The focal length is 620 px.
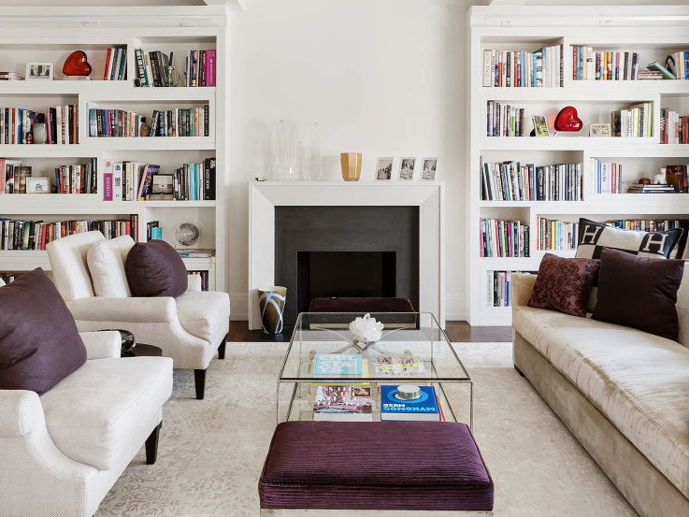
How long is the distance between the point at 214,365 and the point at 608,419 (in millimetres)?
2318

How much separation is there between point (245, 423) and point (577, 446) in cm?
148

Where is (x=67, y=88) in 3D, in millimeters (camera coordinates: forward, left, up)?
(4615, 2094, 1304)

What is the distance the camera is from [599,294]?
10.5ft

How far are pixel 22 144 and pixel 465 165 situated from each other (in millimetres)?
3415

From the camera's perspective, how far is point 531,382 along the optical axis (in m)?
3.46

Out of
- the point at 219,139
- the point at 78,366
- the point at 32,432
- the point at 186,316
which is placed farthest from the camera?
the point at 219,139

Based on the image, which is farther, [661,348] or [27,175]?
[27,175]

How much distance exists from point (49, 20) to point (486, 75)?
3331 mm

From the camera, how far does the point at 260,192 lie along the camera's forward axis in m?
4.60

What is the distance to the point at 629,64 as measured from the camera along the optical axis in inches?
182

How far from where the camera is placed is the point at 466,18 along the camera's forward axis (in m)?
4.69

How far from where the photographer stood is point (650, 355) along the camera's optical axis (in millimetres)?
2598

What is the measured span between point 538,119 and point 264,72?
2.17 meters

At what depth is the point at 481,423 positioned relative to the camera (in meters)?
3.00

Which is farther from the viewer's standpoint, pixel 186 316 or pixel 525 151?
pixel 525 151

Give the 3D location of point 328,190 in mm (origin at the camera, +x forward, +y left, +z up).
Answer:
(4603, 113, 526)

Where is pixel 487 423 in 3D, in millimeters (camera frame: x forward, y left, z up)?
(2998, -669, -750)

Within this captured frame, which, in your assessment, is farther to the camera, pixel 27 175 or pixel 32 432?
pixel 27 175

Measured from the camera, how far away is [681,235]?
13.7ft

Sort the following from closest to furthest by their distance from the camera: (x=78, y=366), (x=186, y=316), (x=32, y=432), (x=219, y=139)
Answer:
1. (x=32, y=432)
2. (x=78, y=366)
3. (x=186, y=316)
4. (x=219, y=139)

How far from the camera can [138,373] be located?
239cm

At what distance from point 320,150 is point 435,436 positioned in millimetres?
3271
